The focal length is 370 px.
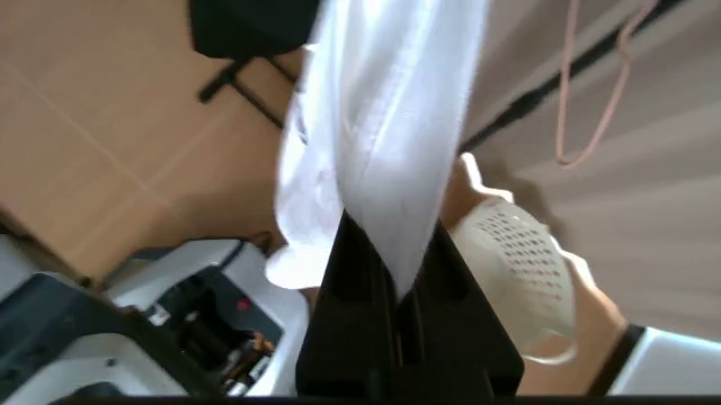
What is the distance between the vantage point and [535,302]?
1177mm

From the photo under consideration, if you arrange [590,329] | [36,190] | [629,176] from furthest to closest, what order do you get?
[590,329] → [36,190] → [629,176]

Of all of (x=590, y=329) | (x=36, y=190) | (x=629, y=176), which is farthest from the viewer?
(x=590, y=329)

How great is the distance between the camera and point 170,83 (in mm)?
1291

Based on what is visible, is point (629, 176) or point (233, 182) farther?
point (233, 182)

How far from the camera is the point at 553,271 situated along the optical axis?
1120mm

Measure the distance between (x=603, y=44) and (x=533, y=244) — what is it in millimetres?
868

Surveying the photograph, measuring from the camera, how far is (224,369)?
0.982 metres

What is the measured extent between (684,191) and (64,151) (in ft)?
5.667

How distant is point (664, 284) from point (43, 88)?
2.079m

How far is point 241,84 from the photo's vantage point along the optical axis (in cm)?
133.4

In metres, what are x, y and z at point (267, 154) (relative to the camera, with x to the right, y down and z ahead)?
(-0.330, -0.178, 1.312)

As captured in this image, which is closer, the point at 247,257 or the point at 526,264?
the point at 247,257

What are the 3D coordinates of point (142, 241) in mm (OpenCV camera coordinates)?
(-713, 120, 1195)

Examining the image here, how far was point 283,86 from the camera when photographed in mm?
1364

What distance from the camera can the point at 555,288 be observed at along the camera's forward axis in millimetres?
1118

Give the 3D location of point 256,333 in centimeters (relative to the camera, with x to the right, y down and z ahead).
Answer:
(-28.4, 35.3, 100.4)

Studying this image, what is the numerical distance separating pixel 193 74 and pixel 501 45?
1035 mm

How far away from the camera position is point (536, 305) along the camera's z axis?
116.5 cm

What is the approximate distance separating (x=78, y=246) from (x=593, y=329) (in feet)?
6.073

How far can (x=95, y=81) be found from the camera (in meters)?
1.244

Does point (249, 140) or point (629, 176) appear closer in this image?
point (629, 176)

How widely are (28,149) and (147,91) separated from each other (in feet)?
1.324
